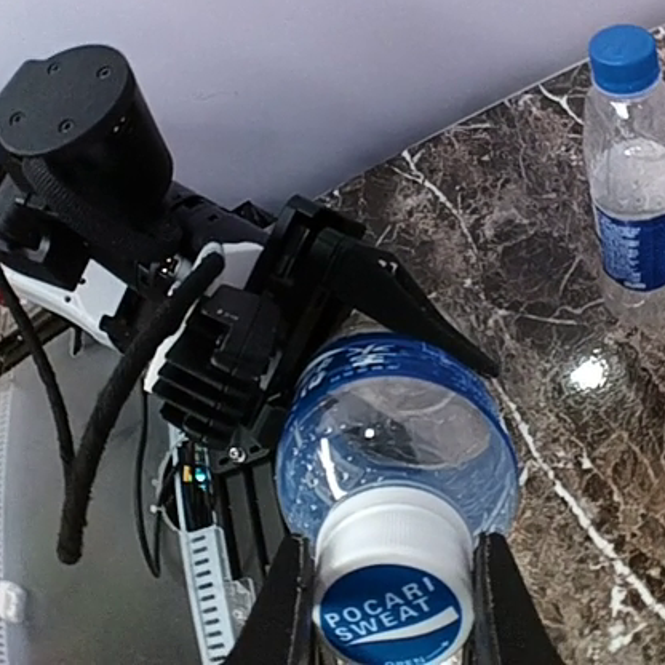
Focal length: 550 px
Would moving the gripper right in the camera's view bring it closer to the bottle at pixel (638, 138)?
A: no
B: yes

B

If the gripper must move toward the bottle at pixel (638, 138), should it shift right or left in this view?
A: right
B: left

A

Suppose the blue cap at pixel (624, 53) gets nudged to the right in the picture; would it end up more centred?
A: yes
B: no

B

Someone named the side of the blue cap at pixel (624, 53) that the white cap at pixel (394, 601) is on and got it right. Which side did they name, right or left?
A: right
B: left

B

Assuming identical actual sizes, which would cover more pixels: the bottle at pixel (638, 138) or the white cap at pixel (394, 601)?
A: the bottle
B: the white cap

B

